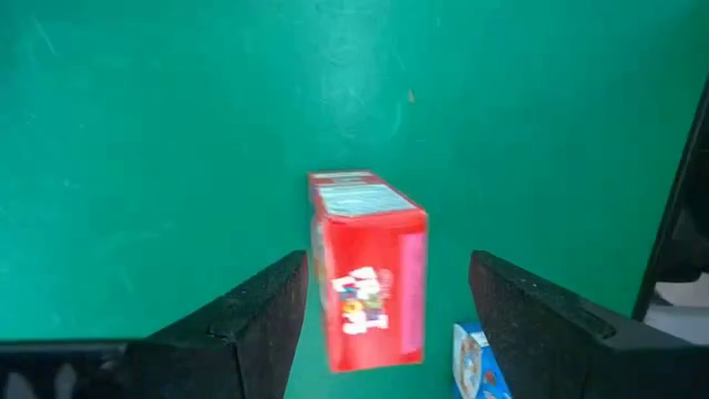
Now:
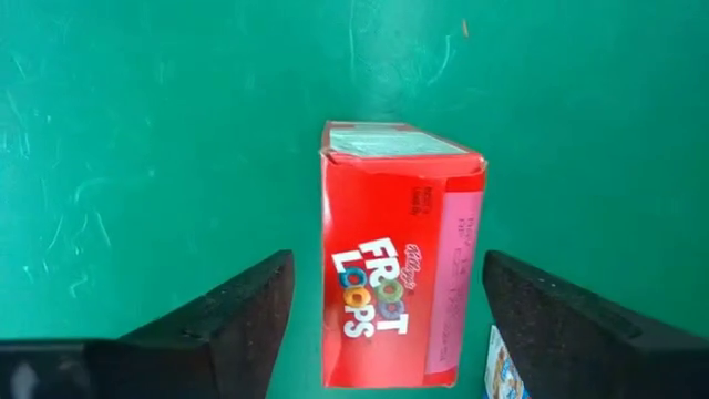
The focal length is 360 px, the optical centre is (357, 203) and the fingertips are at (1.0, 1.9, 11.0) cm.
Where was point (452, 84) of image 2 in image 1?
[404, 137]
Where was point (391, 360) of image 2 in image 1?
[377, 348]
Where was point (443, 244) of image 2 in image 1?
[405, 267]
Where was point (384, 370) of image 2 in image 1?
[373, 355]
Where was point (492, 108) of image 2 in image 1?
[436, 153]
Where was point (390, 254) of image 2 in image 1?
[372, 277]
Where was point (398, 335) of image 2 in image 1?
[381, 329]
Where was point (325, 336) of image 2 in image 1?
[329, 335]
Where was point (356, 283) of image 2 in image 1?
[350, 297]
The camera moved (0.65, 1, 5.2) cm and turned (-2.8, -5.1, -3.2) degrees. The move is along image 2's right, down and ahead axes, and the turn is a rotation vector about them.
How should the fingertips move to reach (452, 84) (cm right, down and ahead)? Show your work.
Same point in image 1: (404, 137)
Lens distortion: small
Corrected for the turn = (404, 137) rotated by (2.8, 5.1, 3.2) degrees = (442, 121)
Shift in y = 121 - 84 = 37 px
Pixels from centre = 121 - 203 = -82 px
Depth = (focal length * move down - pixels from centre * move ahead) / shift = (360 * 1 - (-82) * 5.2) / 37 = (360 - (-426.4)) / 37 = 786.4 / 37 = 21.3 cm
Right of the camera = (x - centre x) * depth / focal length = (452 - 357) * 21.3 / 360 = 5.6 cm
Down from the camera = (y - centre y) * depth / focal length = (84 - 203) * 21.3 / 360 = -7.0 cm
Offset = (right, down, depth) - fingertips = (5.6, -7.0, 21.3) - (1.0, 1.9, 11.0) = (4.6, -8.9, 10.3) cm
Would the fingertips close on that exact spot? no
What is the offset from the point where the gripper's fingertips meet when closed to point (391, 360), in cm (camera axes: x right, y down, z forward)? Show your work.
Same point in image 1: (377, 348)
Lens distortion: small
Corrected for the turn = (377, 348) rotated by (2.8, 5.1, 3.2) degrees = (401, 331)
Shift in y = 331 - 360 = -29 px
Pixels from centre = 331 - 203 = 128 px
Depth = (focal length * move down - pixels from centre * move ahead) / shift = (360 * 1 - 128 * 5.2) / (-29) = (360 - 665.6) / (-29) = -305.6 / (-29) = 10.5 cm
Right of the camera = (x - centre x) * depth / focal length = (391 - 357) * 10.5 / 360 = 1.0 cm
Down from the camera = (y - centre y) * depth / focal length = (360 - 203) * 10.5 / 360 = 4.6 cm
Offset = (right, down, depth) - fingertips = (1.0, 4.6, 10.5) - (1.0, 1.9, 11.0) = (0.0, 2.7, -0.5) cm
Would the fingertips close on that exact spot? no
